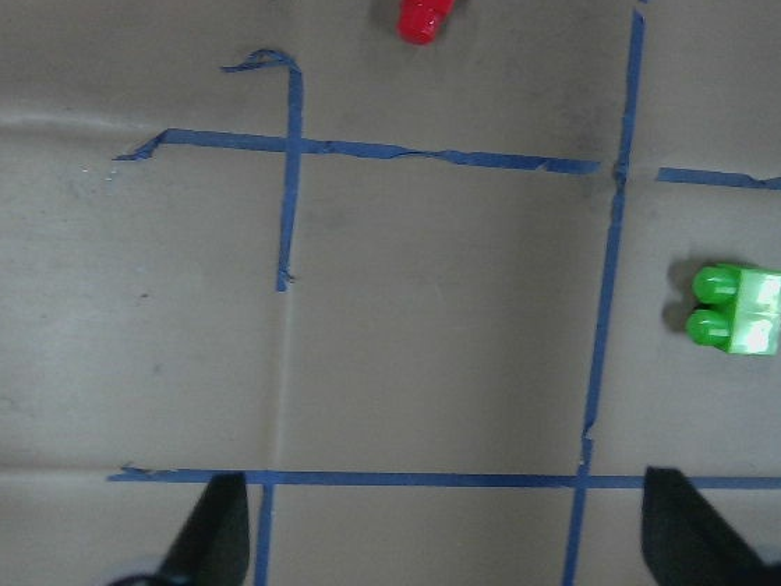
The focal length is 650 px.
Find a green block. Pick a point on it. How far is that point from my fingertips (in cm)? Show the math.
Where the fingertips would meet: at (441, 484), depth: about 16.0 cm
Green block: at (735, 320), depth: about 46.4 cm
Ahead = object depth - fingertip depth = 46.4 - 16.0 = 30.4 cm
Right of the fingertips: about 23.3 cm
Down from the fingertips: about -0.8 cm
Total distance = sqrt(ahead^2 + right^2 + down^2) = sqrt(30.4^2 + 23.3^2 + (-0.8)^2) = 38.3 cm
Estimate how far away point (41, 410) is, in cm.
44.8
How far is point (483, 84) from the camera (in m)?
0.454
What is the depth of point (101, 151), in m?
0.431
